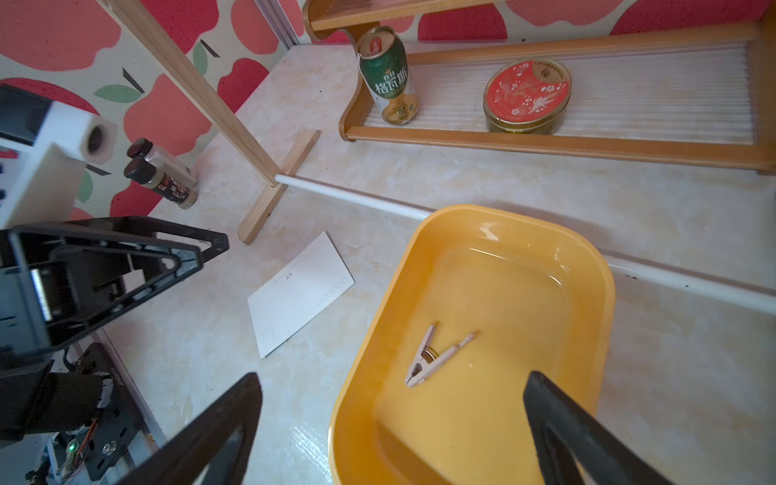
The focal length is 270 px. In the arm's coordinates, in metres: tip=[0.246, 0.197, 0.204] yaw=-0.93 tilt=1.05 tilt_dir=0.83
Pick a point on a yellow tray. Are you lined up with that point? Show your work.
Yellow tray: at (499, 273)
Going straight down, the gripper lands at: (456, 406)
Offset right in the image ≈ 0.059 m
Offset up in the image ≈ 0.112 m
Image right, in the arm's axes = (cos(yaw), sin(yaw)) = (cos(-0.93), sin(-0.93)) = (0.598, -0.802)
Image up, in the arm's axes = (-sin(yaw), cos(yaw)) = (0.802, 0.598)
Move = offset right · image right + offset up · image up = 0.059 · (0.598, -0.802) + 0.112 · (0.802, 0.598) = (0.125, 0.020) m
New position = tip + move = (0.246, 0.197) + (0.125, 0.020) = (0.371, 0.217) m
Distance to move = √(0.125² + 0.020²) = 0.127 m
Lined up (within 0.02 m)? 0.127 ≥ 0.02, so no
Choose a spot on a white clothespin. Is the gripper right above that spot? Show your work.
White clothespin: at (421, 367)
Going straight down, the gripper lands at: (456, 406)
Offset right in the image ≈ -0.029 m
Offset up in the image ≈ 0.031 m
Image right, in the arm's axes = (cos(yaw), sin(yaw)) = (cos(-0.93), sin(-0.93)) = (0.598, -0.802)
Image up, in the arm's axes = (-sin(yaw), cos(yaw)) = (0.802, 0.598)
Move = offset right · image right + offset up · image up = -0.029 · (0.598, -0.802) + 0.031 · (0.802, 0.598) = (0.008, 0.042) m
New position = tip + move = (0.246, 0.197) + (0.008, 0.042) = (0.254, 0.239) m
Distance to move = √(0.008² + 0.042²) = 0.043 m
Lined up (within 0.02 m)? 0.043 ≥ 0.02, so no
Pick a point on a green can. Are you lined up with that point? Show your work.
Green can: at (384, 68)
Going straight down, the gripper lands at: (456, 406)
Offset right in the image ≈ -0.037 m
Offset up in the image ≈ 0.352 m
Image right, in the arm's axes = (cos(yaw), sin(yaw)) = (cos(-0.93), sin(-0.93)) = (0.598, -0.802)
Image up, in the arm's axes = (-sin(yaw), cos(yaw)) = (0.802, 0.598)
Move = offset right · image right + offset up · image up = -0.037 · (0.598, -0.802) + 0.352 · (0.802, 0.598) = (0.260, 0.240) m
New position = tip + move = (0.246, 0.197) + (0.260, 0.240) = (0.506, 0.437) m
Distance to move = √(0.260² + 0.240²) = 0.354 m
Lined up (within 0.02 m)? 0.354 ≥ 0.02, so no
